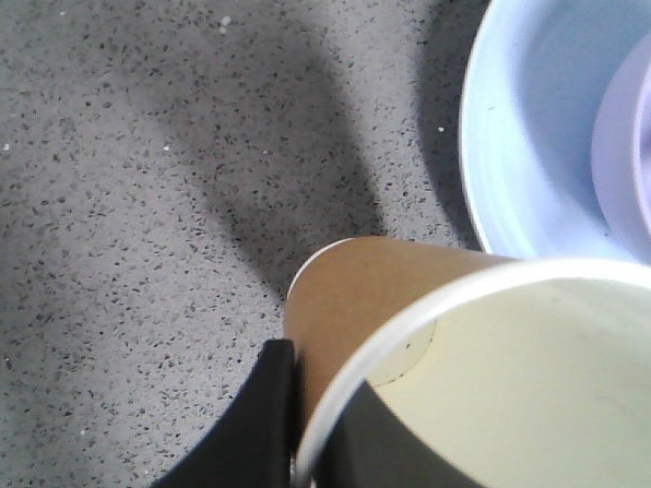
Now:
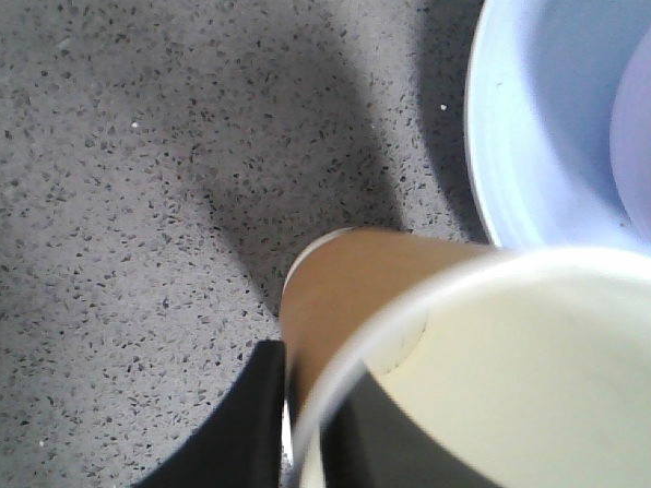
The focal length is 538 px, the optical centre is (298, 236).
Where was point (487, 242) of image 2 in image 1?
[481, 251]
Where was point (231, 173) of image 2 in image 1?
[250, 189]
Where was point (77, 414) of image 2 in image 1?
[114, 406]
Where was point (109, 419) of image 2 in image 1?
[143, 411]
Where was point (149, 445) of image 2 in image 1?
[177, 435]
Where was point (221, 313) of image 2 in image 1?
[242, 316]
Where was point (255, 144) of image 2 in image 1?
[271, 163]
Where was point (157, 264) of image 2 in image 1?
[185, 272]
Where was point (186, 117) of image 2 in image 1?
[211, 140]
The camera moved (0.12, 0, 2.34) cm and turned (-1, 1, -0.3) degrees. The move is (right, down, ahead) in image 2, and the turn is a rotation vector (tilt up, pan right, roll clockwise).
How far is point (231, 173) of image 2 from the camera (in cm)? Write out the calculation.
Match in image 1: (250, 189)
Lens distortion: small
With the camera's turn undone = (250, 189) rotated by (1, -1, 0.3) degrees = (241, 179)
Shift in x = 241 - 231 = 10 px
Pixels from centre = 241 - 298 = -57 px
Depth = (focal length * move right - pixels from centre * move ahead) / shift = (538 * 0.12 - (-57) * 2.34) / 10 = (64.56 - (-133.38)) / 10 = 197.94 / 10 = 19.8 cm
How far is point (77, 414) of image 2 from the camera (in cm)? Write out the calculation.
Match in image 1: (114, 406)
Lens distortion: small
With the camera's turn undone = (114, 406) rotated by (1, -1, 0.3) degrees = (104, 396)
Shift in x = 104 - 77 = 27 px
Pixels from centre = 104 - 298 = -194 px
Depth = (focal length * move right - pixels from centre * move ahead) / shift = (538 * 0.12 - (-194) * 2.34) / 27 = (64.56 - (-453.96)) / 27 = 518.52 / 27 = 19.2 cm
